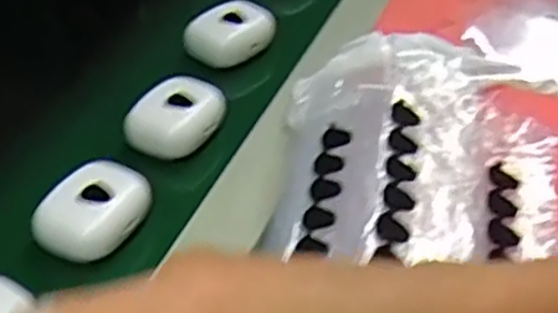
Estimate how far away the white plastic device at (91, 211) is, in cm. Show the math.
Edge pixels: (134, 170), (51, 254)
Actual span ≈ 6.2 cm
Span in the image = √((134 - 51)² + (254 - 170)²) = 118 px
Focal length ≈ 760 px
Distance = focal length · actual span / span in the image = 760 · 6.2 / 118 = 39.9 cm
